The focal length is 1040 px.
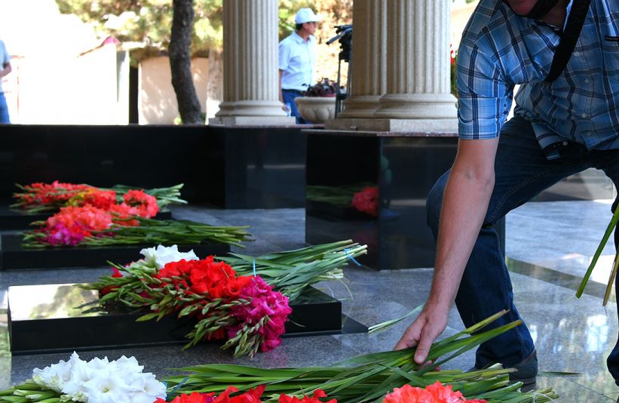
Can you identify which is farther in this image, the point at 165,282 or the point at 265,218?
the point at 265,218

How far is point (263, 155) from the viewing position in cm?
1219

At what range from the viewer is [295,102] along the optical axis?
13.4m

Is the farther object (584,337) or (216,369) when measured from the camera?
(584,337)

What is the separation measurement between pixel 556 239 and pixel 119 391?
24.0 feet

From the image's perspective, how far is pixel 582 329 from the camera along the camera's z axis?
17.8 ft

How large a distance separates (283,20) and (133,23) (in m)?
5.37

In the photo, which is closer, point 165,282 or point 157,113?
point 165,282

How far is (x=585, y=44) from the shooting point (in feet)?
11.7

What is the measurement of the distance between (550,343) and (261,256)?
1.65 metres

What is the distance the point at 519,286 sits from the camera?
6.82 metres

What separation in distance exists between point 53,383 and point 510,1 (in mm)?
1827

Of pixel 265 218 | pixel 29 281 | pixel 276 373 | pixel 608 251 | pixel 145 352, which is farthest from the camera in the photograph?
pixel 265 218

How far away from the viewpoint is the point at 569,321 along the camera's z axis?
5.62 metres

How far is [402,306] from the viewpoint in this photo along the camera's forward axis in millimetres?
6152

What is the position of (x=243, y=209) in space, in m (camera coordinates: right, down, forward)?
(-0.76, 0.09, 12.15)

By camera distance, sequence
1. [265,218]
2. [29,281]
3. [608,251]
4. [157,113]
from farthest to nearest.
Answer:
[157,113]
[265,218]
[608,251]
[29,281]

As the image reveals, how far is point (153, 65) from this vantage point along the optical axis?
135ft

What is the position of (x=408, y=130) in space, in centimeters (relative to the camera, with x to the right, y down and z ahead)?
(73, -52, 767)

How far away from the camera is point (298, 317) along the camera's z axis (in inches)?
209

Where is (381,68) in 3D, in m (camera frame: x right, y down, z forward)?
(0.59, -1.08, 8.42)

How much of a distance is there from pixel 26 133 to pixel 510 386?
10147 mm

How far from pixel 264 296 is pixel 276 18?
8.20 m
